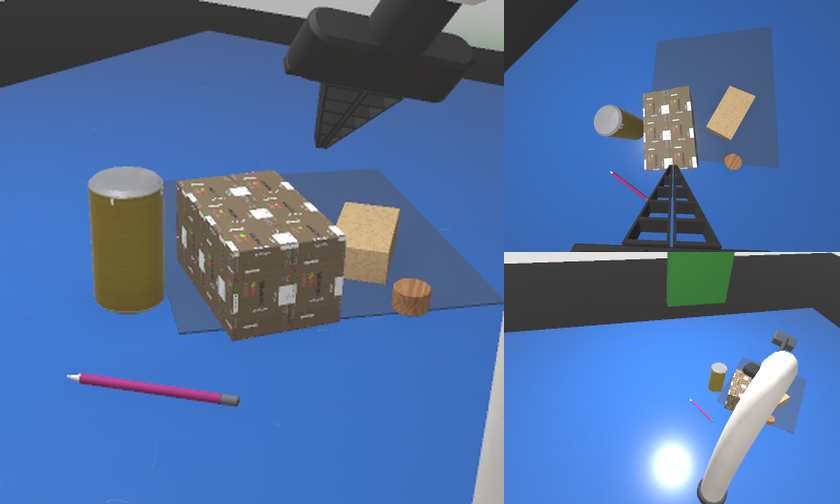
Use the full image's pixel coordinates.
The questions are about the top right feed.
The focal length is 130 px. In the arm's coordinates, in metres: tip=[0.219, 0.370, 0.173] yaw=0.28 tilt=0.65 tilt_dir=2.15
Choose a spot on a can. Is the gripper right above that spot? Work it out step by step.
Can: at (618, 123)
Spot straight below the gripper: (682, 162)
Offset right in the picture ≈ -0.123 m
Offset up in the picture ≈ 0.070 m
Picture right, in the arm's axes = (cos(yaw), sin(yaw)) = (cos(0.28), sin(0.28)) = (0.961, 0.276)
Picture up, in the arm's axes = (-sin(yaw), cos(yaw)) = (-0.276, 0.961)
Move = offset right × picture right + offset up × picture up = -0.123 × (0.961, 0.276) + 0.070 × (-0.276, 0.961) = (-0.138, 0.033) m
Goal = tip + move = (0.219, 0.370) + (-0.138, 0.033) = (0.081, 0.403) m
Length of the move = √((-0.138)² + 0.033²) = 0.142 m
Lined up (within 0.02 m)? 0.142 ≥ 0.02, so no
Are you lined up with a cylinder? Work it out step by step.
Cylinder: at (732, 161)
Spot straight below the gripper: (682, 162)
Offset right in the picture ≈ 0.100 m
Offset up in the picture ≈ 0.000 m
Picture right, in the arm's axes = (cos(yaw), sin(yaw)) = (cos(0.28), sin(0.28)) = (0.961, 0.276)
Picture up, in the arm's axes = (-sin(yaw), cos(yaw)) = (-0.276, 0.961)
Move = offset right × picture right + offset up × picture up = 0.100 × (0.961, 0.276) + 0.000 × (-0.276, 0.961) = (0.096, 0.028) m
Goal = tip + move = (0.219, 0.370) + (0.096, 0.028) = (0.315, 0.398) m
Length of the move = √(0.096² + 0.028²) = 0.100 m
Lined up (within 0.02 m)? 0.100 ≥ 0.02, so no
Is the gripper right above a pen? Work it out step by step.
Pen: at (629, 186)
Spot straight below the gripper: (682, 162)
Offset right in the picture ≈ -0.153 m
Offset up in the picture ≈ -0.077 m
Picture right, in the arm's axes = (cos(yaw), sin(yaw)) = (cos(0.28), sin(0.28)) = (0.961, 0.276)
Picture up, in the arm's axes = (-sin(yaw), cos(yaw)) = (-0.276, 0.961)
Move = offset right × picture right + offset up × picture up = -0.153 × (0.961, 0.276) + (-0.077) × (-0.276, 0.961) = (-0.126, -0.116) m
Goal = tip + move = (0.219, 0.370) + (-0.126, -0.116) = (0.093, 0.254) m
Length of the move = √((-0.126)² + (-0.116)²) = 0.171 m
Lined up (within 0.02 m)? 0.171 ≥ 0.02, so no
